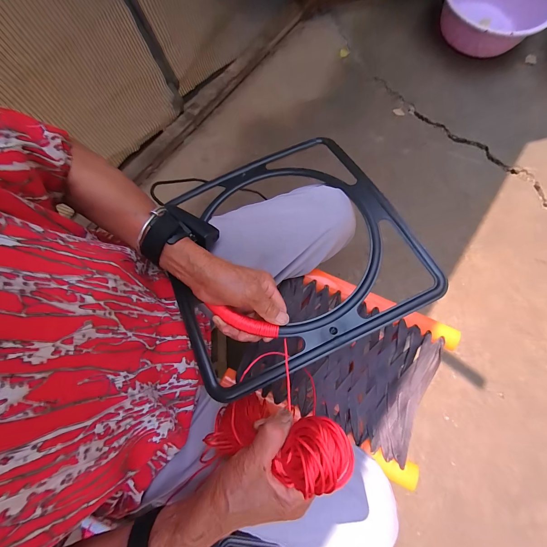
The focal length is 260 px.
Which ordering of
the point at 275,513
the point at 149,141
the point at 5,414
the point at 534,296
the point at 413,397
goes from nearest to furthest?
the point at 5,414
the point at 275,513
the point at 413,397
the point at 534,296
the point at 149,141

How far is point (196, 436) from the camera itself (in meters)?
0.35

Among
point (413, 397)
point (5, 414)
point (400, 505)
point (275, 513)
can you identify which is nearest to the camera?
point (5, 414)

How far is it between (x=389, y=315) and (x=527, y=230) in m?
0.83

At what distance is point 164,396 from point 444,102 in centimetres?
130.6

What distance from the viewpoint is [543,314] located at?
75.2 cm

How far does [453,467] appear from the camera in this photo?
0.67 meters

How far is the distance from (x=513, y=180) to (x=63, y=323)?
1.18 meters

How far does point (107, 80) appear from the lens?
5.380ft

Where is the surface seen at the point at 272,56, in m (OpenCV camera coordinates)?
(-0.003, -0.850, 1.025)

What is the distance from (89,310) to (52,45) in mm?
2282

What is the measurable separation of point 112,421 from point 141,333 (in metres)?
0.09

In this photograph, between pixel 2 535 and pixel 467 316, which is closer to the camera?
pixel 2 535

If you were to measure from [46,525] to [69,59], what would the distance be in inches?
93.70

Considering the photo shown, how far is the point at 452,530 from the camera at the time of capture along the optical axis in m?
0.64

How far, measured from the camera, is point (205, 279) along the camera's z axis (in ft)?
0.97

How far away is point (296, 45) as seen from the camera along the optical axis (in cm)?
102.0

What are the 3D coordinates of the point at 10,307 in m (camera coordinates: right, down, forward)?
(-0.166, 0.022, 0.165)

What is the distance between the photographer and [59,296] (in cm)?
19.6

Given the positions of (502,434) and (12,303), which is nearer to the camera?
(12,303)

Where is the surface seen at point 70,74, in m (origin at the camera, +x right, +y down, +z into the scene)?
(-1.313, -1.286, 1.692)

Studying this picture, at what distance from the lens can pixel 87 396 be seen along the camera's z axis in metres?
0.21

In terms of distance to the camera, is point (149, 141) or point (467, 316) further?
point (149, 141)
